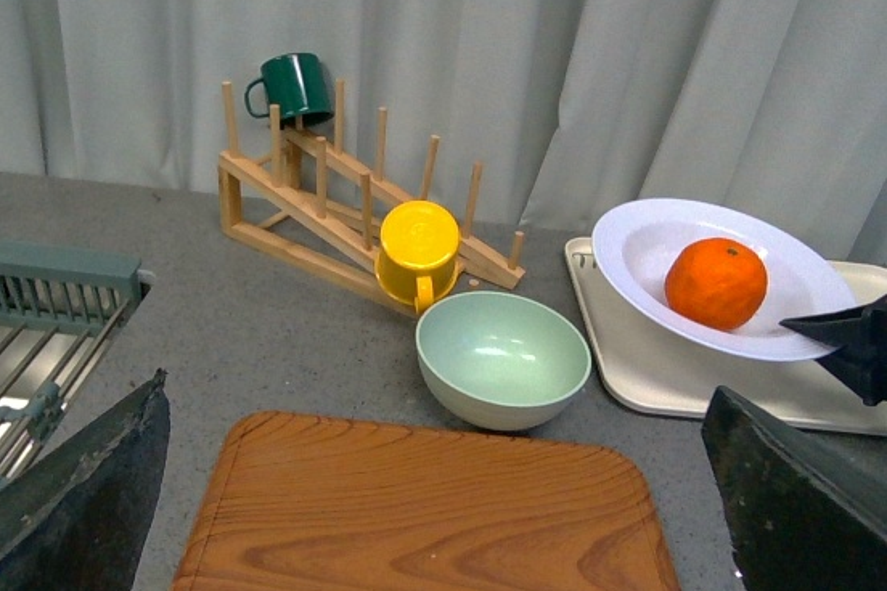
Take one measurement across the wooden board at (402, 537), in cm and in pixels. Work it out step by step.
Physical size ≈ 30.9 cm
Endpoints: (190, 537), (662, 537)
Apparent size = 662 − 190 = 472 px
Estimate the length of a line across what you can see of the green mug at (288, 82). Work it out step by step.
Physical size ≈ 6.9 cm
Endpoints: (288, 55), (288, 119)
Apparent size = 119 − 55 = 64 px
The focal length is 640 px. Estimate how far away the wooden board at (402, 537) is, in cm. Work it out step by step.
Depth = focal length × physical size / apparent size = 640 × 30.9 / 472 = 41.9 cm
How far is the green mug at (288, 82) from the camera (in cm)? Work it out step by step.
Depth = focal length × physical size / apparent size = 640 × 6.9 / 64 = 69.0 cm
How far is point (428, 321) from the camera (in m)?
0.536
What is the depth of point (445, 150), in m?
0.743
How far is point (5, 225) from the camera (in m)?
0.738
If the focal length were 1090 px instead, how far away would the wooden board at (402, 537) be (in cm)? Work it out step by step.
Depth = focal length × physical size / apparent size = 1090 × 30.9 / 472 = 71.4 cm
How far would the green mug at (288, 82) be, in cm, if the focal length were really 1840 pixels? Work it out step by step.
Depth = focal length × physical size / apparent size = 1840 × 6.9 / 64 = 198.4 cm
